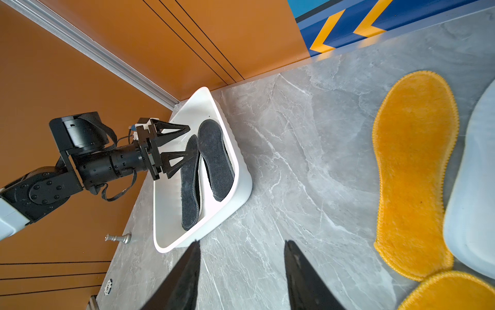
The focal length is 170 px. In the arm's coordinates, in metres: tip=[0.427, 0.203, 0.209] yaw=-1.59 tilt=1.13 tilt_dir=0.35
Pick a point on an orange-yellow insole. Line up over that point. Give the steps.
Orange-yellow insole: at (416, 121)
Spot straight below the gripper: (332, 258)
Error right in the picture ≈ 0.140 m
Error up in the picture ≈ 0.144 m
Picture right, in the arm's axes = (cos(yaw), sin(yaw)) = (cos(-1.59), sin(-1.59)) = (-0.019, -1.000)
Picture up, in the arm's axes = (-sin(yaw), cos(yaw)) = (1.000, -0.019)
Move = error right * picture right + error up * picture up = 0.140 * (-0.019, -1.000) + 0.144 * (1.000, -0.019) = (0.141, -0.143) m
Goal = tip + move = (0.427, 0.203) + (0.141, -0.143) = (0.568, 0.060) m
Length of the move = sqrt(0.141^2 + (-0.143)^2) = 0.201 m
Already lined up (within 0.02 m)? 0.201 >= 0.02, so no
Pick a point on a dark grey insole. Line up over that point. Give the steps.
Dark grey insole: at (210, 136)
Spot straight below the gripper: (332, 258)
Error right in the picture ≈ -0.235 m
Error up in the picture ≈ 0.268 m
Picture right, in the arm's axes = (cos(yaw), sin(yaw)) = (cos(-1.59), sin(-1.59)) = (-0.019, -1.000)
Picture up, in the arm's axes = (-sin(yaw), cos(yaw)) = (1.000, -0.019)
Move = error right * picture right + error up * picture up = -0.235 * (-0.019, -1.000) + 0.268 * (1.000, -0.019) = (0.272, 0.230) m
Goal = tip + move = (0.427, 0.203) + (0.272, 0.230) = (0.699, 0.433) m
Length of the move = sqrt(0.272^2 + 0.230^2) = 0.356 m
Already lined up (within 0.02 m)? 0.356 >= 0.02, so no
